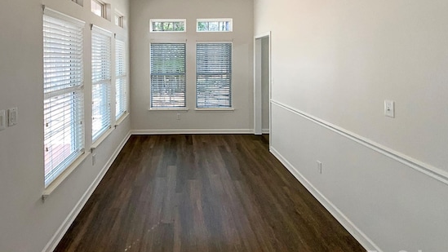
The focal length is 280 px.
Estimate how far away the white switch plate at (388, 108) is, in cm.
210.7
